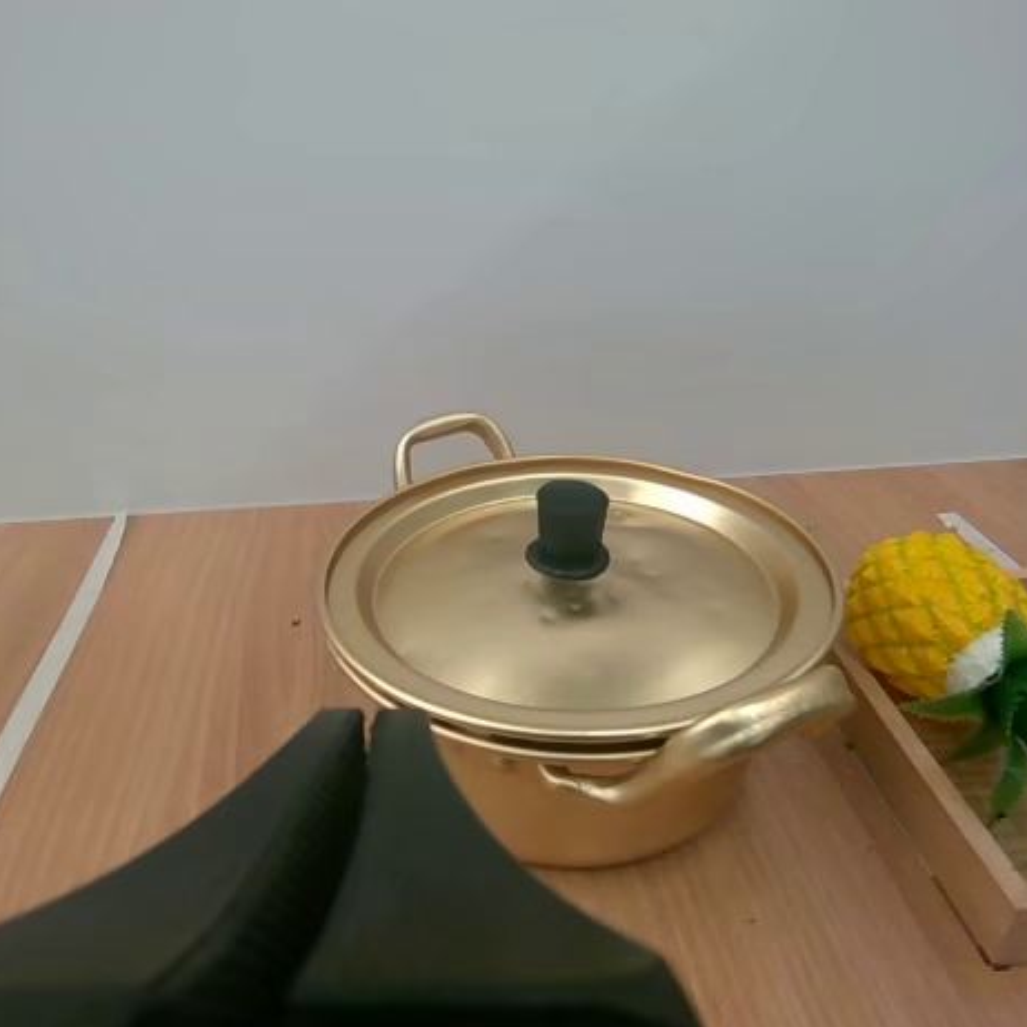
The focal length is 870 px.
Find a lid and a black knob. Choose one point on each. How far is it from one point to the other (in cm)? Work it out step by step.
Lid: pixel (565, 599), depth: about 27.0 cm
Black knob: pixel (570, 550), depth: about 27.7 cm
Offset across the image: about 1.5 cm
Depth offset = 27.7 - 27.0 = 0.7 cm
Straight-line distance = sqrt(offset across the image^2 + depth offset^2) = sqrt(1.5^2 + 0.7^2) = 1.7 cm
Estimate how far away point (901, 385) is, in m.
0.49
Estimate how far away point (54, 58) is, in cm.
37.4
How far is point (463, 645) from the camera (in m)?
0.26
